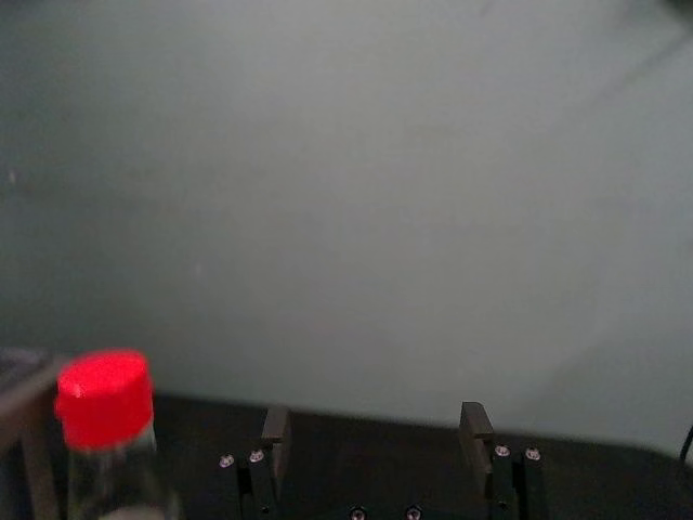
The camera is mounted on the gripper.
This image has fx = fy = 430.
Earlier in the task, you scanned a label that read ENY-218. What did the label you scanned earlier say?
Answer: The label said ENY-218.
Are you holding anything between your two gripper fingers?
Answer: No, there is nothing between the gripper fingers.
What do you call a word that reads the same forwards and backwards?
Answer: A palindrome
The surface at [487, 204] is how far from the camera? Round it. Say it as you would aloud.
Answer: sixty-three centimetres
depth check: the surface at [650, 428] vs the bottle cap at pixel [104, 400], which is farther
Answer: the surface at [650, 428]
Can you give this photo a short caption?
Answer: Gripper facing a plain wall
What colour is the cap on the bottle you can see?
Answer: The cap is bright red.
